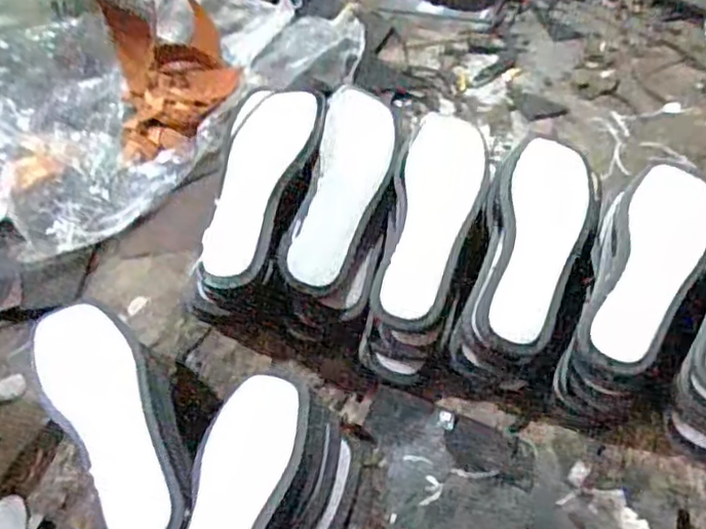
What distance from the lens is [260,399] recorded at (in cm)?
54.2

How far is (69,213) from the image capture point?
758 millimetres

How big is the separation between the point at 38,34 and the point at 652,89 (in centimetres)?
76.8

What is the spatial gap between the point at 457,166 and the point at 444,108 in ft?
0.720

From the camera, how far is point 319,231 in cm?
61.0

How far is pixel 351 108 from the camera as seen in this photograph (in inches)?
26.96

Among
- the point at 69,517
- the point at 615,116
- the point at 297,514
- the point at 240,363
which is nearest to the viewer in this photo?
the point at 297,514

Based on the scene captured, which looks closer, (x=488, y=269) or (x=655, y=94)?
(x=488, y=269)

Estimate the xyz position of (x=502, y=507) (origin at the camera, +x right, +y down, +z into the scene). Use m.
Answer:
(0.124, 0.202, 0.552)

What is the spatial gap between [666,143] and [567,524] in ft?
1.572

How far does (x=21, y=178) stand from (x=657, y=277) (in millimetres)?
705

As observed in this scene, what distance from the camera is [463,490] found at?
56.1 cm

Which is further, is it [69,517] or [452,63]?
[452,63]

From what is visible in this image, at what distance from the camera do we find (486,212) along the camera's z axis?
648mm

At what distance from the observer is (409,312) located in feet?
1.898

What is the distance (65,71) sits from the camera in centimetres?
84.5

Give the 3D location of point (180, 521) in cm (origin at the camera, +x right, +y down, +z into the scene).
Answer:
(-12.7, 18.9, 48.9)

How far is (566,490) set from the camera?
55.7 cm

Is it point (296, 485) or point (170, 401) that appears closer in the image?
point (296, 485)

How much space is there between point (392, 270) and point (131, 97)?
491mm

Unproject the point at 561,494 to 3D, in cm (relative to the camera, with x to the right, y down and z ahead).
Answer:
(17.4, 19.2, 55.5)

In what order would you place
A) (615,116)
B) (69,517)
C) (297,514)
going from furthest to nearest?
1. (615,116)
2. (69,517)
3. (297,514)

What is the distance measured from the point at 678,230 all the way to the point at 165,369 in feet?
1.606
